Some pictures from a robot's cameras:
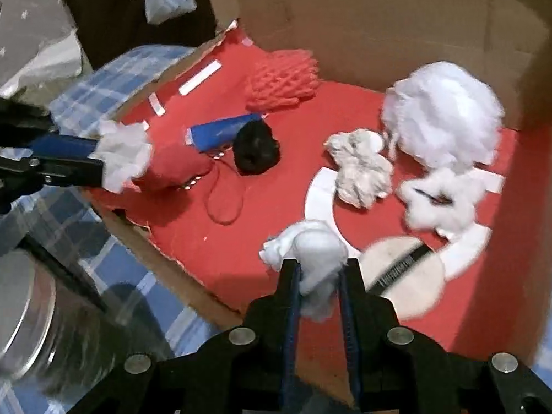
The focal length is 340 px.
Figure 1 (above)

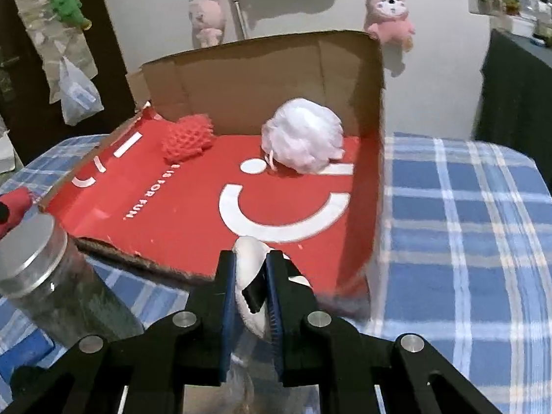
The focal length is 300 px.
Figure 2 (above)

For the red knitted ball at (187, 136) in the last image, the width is 7.6 centimeters.
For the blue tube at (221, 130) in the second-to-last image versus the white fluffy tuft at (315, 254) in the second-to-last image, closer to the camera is the white fluffy tuft.
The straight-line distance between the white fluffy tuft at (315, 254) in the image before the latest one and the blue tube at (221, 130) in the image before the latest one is 20.9 centimeters.
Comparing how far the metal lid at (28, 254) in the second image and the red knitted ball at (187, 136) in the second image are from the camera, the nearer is the metal lid.
